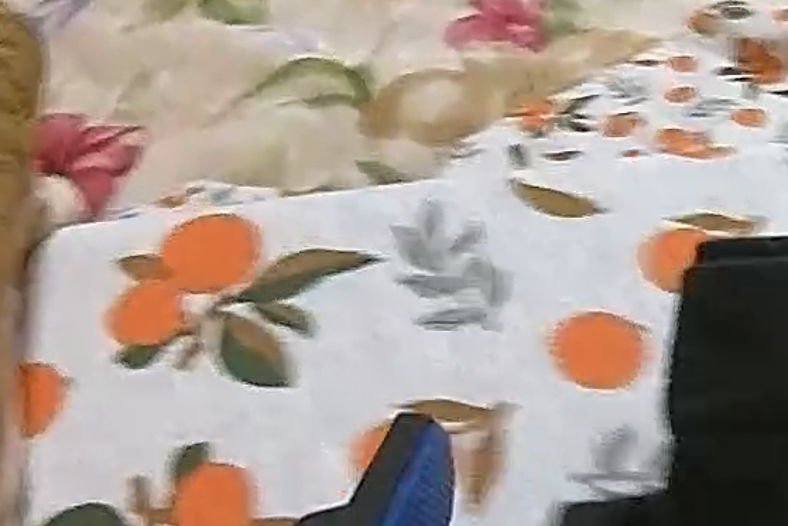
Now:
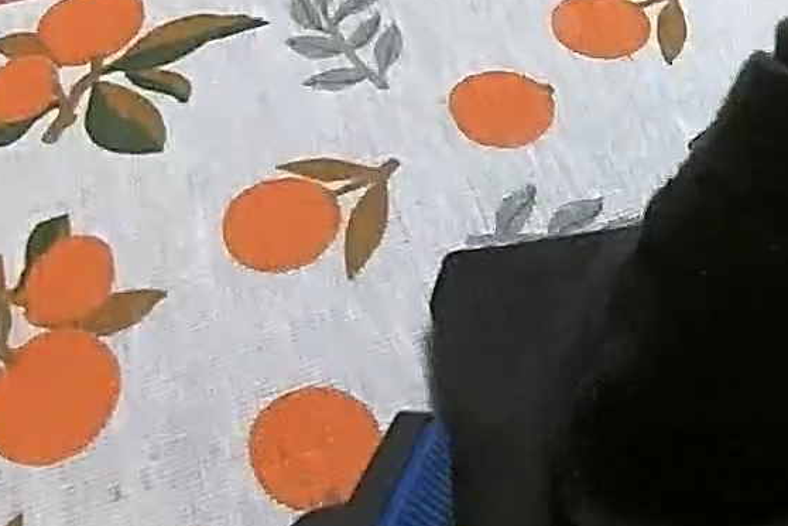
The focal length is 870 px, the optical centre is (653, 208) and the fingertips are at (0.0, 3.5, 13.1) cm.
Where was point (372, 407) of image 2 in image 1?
out of view
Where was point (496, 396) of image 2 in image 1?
out of view
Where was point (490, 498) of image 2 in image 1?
out of view
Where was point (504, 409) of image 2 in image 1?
out of view
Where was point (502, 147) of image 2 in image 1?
[600, 389]
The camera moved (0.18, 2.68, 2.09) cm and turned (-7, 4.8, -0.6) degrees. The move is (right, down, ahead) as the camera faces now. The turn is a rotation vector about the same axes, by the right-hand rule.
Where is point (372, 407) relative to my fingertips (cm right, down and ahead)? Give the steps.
Same point in image 1: out of view, so can't triangulate
Estimated depth ≈ 12.7 cm
Right of the camera ≈ -4.4 cm
Down from the camera ≈ 3.1 cm
From the fingertips = (right, down, depth) - fingertips = (-4.4, 3.1, 12.7) - (0.0, 3.5, 13.1) = (-4.4, -0.4, -0.4) cm
Would the fingertips close on that exact spot? maybe
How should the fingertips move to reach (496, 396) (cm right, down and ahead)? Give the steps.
Same point in image 1: out of view, so can't triangulate
Estimated depth ≈ 12.5 cm
Right of the camera = (x - centre x) * depth / focal length = (496 - 653) * 12.5 / 870 = -2.3 cm
Down from the camera = (y - centre y) * depth / focal length = (396 - 208) * 12.5 / 870 = 2.7 cm
From the fingertips = (right, down, depth) - fingertips = (-2.3, 2.7, 12.5) - (0.0, 3.5, 13.1) = (-2.3, -0.8, -0.6) cm
Would the fingertips close on that exact spot? maybe
